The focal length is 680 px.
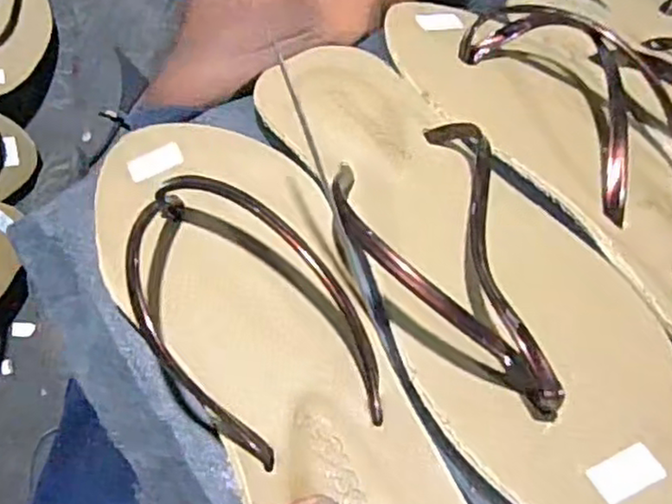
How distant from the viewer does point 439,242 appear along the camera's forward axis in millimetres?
279

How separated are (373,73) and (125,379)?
19.0cm

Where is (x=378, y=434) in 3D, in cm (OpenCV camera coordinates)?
(1.3, 6.4, 23.9)

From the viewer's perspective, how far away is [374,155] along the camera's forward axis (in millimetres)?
309

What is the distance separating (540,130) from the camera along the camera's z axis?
33.6cm

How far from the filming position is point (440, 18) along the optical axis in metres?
0.38

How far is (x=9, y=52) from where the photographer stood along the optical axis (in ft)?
1.79

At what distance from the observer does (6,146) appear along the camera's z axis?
544 mm

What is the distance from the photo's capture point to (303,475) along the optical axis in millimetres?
232

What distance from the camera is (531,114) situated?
13.54 inches

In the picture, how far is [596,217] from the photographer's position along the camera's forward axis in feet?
1.01

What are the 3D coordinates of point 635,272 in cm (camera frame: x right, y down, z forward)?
(11.6, 0.9, 29.0)

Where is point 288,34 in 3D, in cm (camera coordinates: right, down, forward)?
(-2.6, -10.7, 34.2)
